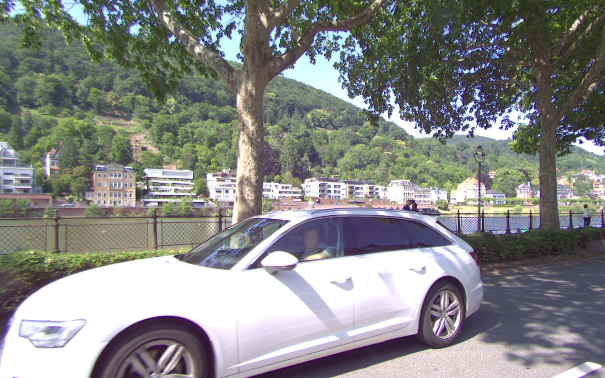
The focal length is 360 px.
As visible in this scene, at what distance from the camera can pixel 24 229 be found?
9.38 meters

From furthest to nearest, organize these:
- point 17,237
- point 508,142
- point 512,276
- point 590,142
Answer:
point 590,142 → point 508,142 → point 17,237 → point 512,276

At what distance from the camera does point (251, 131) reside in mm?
8161

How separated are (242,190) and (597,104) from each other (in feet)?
87.7

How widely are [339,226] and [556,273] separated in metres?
7.33

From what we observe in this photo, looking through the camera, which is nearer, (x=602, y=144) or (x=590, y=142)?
(x=590, y=142)

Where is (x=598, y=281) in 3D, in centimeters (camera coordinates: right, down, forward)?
(597, 178, 714)

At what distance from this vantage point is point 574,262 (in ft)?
32.5

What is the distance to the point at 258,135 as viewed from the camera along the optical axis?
8246mm

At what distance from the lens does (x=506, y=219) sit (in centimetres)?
1984

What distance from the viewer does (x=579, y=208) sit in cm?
2583

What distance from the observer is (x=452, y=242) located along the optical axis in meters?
4.11

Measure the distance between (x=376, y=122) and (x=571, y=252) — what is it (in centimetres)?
1178

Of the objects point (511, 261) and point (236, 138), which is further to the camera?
point (511, 261)

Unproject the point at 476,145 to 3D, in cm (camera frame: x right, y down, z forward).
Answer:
(734, -175, 1516)

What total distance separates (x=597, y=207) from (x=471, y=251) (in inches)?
1232

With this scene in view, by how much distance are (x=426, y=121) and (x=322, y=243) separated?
17827 millimetres

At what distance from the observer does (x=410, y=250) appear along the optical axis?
12.2ft

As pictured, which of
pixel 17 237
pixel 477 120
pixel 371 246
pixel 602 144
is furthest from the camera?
pixel 602 144

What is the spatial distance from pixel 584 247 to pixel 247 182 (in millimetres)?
11707

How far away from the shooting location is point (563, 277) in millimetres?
7512

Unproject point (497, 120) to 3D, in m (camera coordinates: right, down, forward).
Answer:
(12.69, -4.27, 23.37)

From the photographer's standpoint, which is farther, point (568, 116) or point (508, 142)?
point (508, 142)
